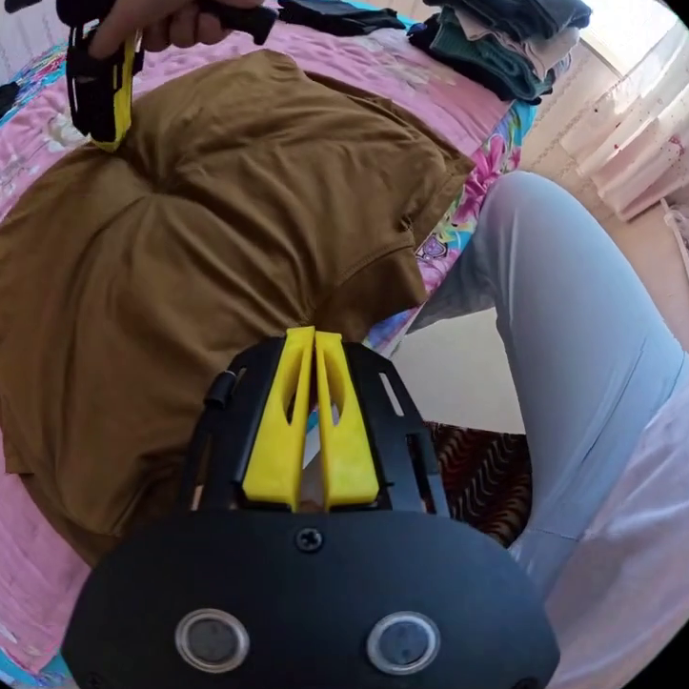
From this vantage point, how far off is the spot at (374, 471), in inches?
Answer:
2.7
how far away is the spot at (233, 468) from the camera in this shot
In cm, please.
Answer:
6.3
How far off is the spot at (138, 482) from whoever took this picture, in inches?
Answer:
4.5
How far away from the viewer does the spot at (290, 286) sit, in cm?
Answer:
17.1
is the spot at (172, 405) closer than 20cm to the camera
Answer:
yes
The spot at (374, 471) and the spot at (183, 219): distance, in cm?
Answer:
19.1
